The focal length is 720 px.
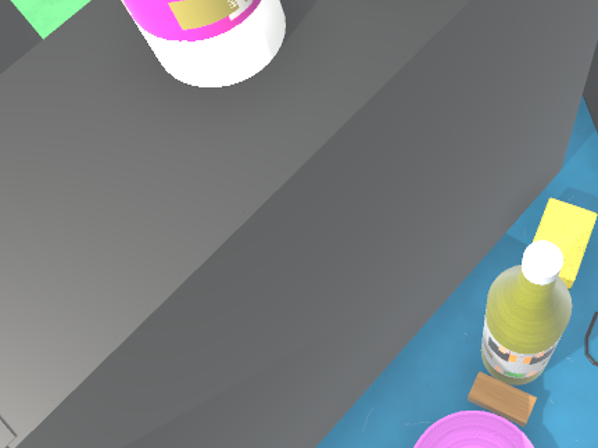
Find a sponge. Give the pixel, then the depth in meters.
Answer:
[566, 235], 0.794 meters

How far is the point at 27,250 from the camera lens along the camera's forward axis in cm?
39.1

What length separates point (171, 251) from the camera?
375 millimetres

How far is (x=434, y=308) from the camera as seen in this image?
2.681 feet

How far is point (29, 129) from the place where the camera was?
0.422 m

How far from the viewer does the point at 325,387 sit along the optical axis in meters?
0.677

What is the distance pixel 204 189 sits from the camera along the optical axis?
385mm

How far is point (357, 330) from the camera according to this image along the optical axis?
0.640 metres

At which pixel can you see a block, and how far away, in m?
(501, 398), 0.750 m

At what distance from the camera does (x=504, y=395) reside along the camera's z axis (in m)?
0.750
